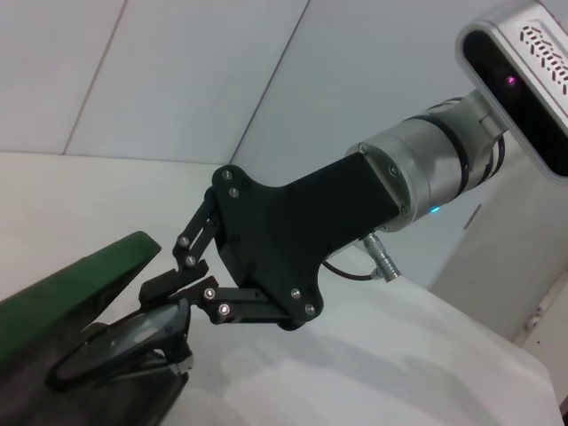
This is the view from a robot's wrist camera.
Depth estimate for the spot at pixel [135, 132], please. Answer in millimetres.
667 millimetres.

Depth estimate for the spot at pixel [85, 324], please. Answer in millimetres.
289 millimetres.

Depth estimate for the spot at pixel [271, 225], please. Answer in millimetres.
265 millimetres.

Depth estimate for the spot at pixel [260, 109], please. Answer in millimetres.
924 millimetres.

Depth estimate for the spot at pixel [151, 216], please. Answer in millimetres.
552 millimetres.

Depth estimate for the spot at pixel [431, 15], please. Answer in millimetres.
810 millimetres.

